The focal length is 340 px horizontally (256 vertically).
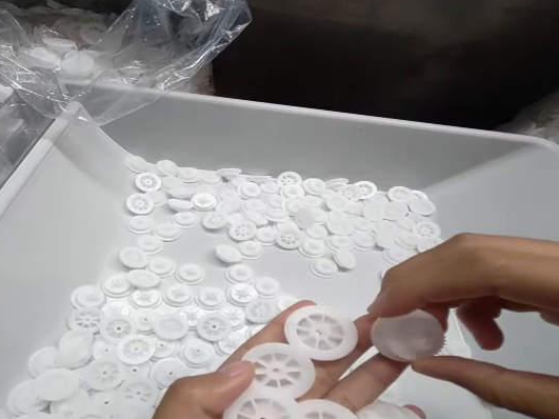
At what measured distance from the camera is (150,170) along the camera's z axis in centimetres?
36.1

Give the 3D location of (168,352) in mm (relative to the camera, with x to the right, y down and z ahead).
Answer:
(-80, 139, 222)

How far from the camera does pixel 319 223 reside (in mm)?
370

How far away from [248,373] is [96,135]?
330 millimetres

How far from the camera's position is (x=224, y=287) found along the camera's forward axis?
0.282 metres

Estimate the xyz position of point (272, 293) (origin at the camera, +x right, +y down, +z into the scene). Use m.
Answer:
(-0.007, 0.097, 0.289)

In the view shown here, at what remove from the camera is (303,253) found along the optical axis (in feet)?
1.106

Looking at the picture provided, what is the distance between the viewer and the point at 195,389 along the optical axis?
9.4 cm

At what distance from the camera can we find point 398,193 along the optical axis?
43.2 cm

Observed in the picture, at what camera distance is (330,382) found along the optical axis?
5.06 inches

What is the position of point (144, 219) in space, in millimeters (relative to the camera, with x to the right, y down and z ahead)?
(-132, 12, 312)

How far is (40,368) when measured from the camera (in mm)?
181

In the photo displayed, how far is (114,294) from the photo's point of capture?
0.247 metres
